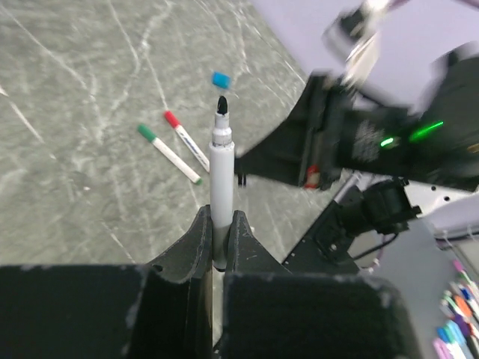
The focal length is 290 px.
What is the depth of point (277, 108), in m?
0.619
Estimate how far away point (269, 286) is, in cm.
3.4
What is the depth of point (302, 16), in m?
0.721
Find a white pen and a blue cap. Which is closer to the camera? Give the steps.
White pen: at (170, 117), depth: about 45.9 cm
Blue cap: at (220, 80), depth: about 54.7 cm
Compare the depths: 45.9 < 54.7
Closer to the camera: white pen
